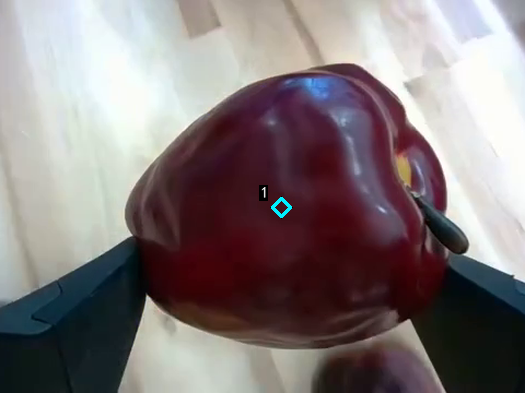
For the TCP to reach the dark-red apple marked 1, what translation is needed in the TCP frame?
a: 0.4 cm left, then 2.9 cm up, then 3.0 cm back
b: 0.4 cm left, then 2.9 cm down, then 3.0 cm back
a
